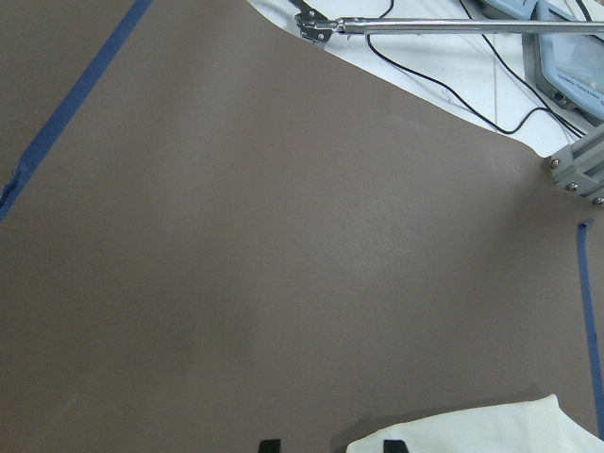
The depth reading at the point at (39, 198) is 23.1 centimeters.
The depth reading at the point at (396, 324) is 27.7 centimeters.
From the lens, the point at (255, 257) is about 26.2 centimeters away.
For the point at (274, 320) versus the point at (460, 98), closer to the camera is the point at (274, 320).
